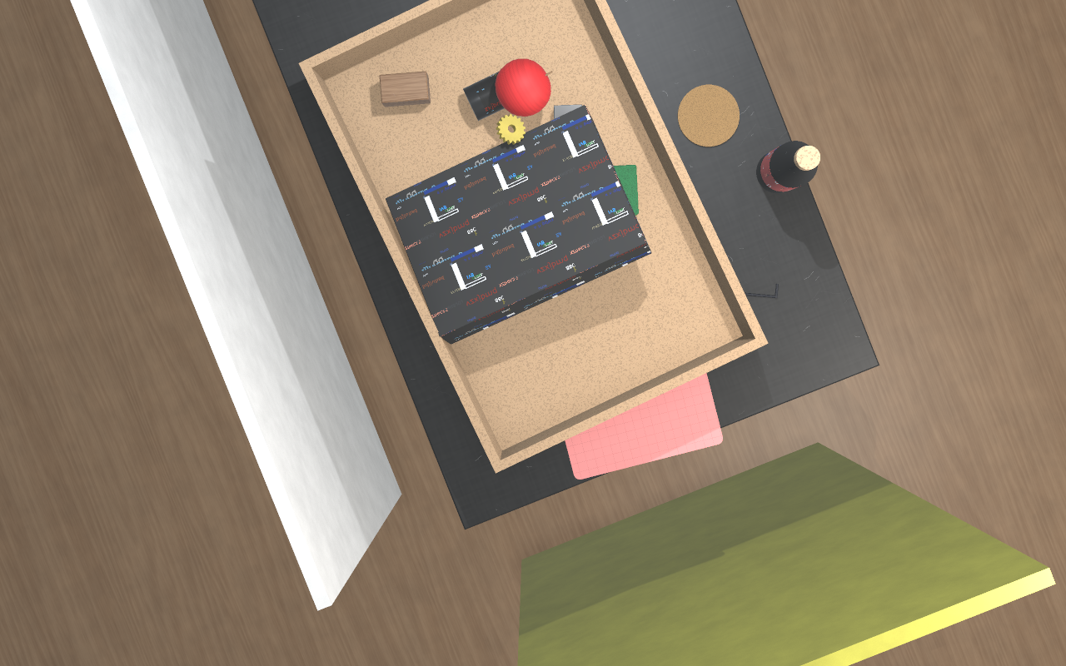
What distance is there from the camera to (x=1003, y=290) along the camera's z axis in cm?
300.1

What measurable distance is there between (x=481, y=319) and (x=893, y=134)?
136.1cm

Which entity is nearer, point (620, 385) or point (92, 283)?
point (620, 385)

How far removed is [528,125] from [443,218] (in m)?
0.19

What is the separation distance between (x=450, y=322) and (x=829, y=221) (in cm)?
127.6

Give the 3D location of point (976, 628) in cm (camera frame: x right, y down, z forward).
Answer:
(90.5, 60.3, 302.2)

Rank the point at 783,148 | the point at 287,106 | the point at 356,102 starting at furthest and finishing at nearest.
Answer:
1. the point at 287,106
2. the point at 356,102
3. the point at 783,148

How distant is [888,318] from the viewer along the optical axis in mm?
3003

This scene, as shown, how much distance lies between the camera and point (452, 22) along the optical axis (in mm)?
2062

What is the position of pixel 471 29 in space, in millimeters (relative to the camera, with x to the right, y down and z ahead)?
(-85, -423, 2062)

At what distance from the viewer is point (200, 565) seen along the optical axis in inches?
118.80

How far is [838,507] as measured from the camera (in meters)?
2.37

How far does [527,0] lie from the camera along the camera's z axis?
2061mm

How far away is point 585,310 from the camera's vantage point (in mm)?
2074

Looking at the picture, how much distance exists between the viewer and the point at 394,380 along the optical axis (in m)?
3.01

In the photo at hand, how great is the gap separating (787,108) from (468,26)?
1107 millimetres

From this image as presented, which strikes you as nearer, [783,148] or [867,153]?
[783,148]
